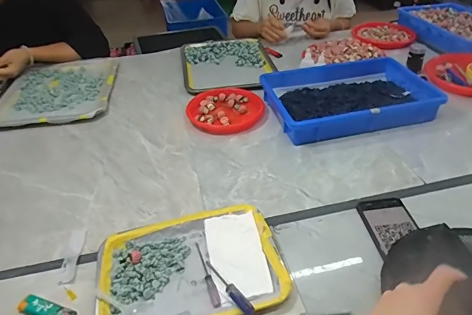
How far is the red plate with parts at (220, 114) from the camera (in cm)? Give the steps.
Edge pixels: (185, 113), (265, 109)
Physical size ≈ 19.1 cm
Size in the image = √((265 - 185)² + (113 - 109)²) = 80 px
Focal length ≈ 380 px
Distance from the camera = focal length · physical size / size in the image = 380 · 19.1 / 80 = 90.7 cm
